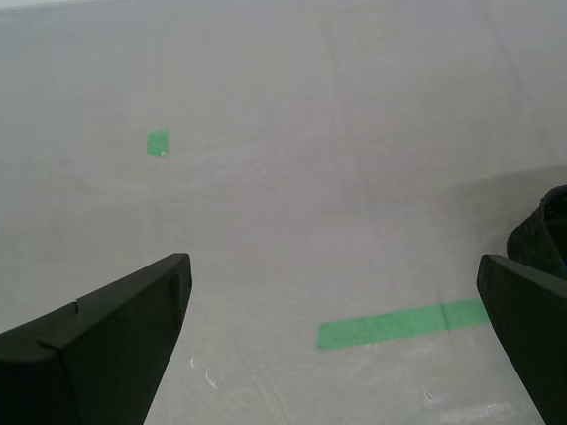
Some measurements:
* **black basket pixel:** 557,224
